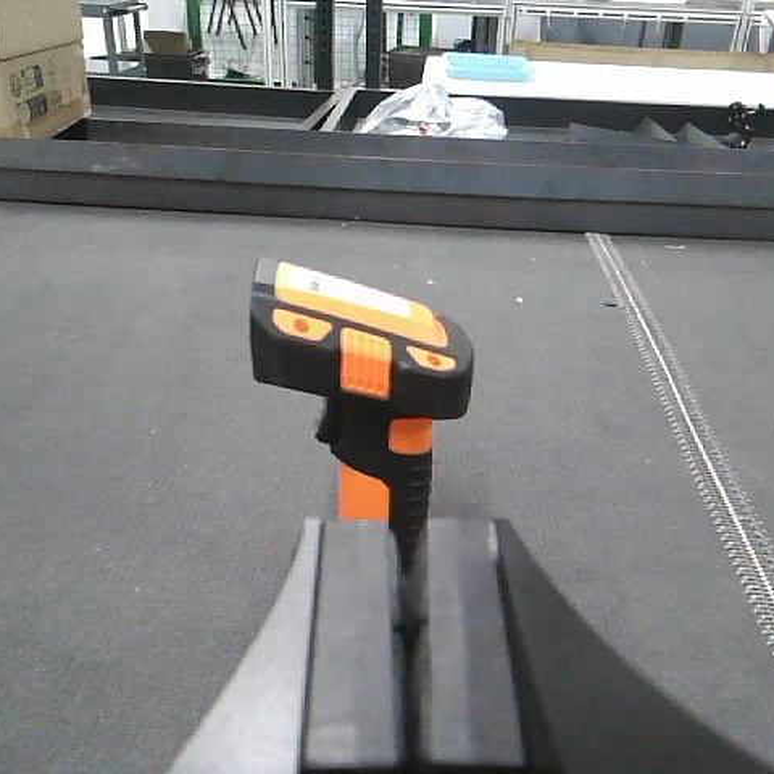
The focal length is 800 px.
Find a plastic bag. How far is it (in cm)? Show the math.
Position in the image: (418, 112)
Edge pixels: (374, 108), (501, 113)
Apparent span = sqrt((501 - 374)^2 + (113 - 108)^2) = 127 px
Actual span: about 26.9 cm
Depth = focal length * actual span / apparent span = 800 * 26.9 / 127 = 169.4 cm
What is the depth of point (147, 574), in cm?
43.9
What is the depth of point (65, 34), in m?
1.123
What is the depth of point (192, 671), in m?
0.384
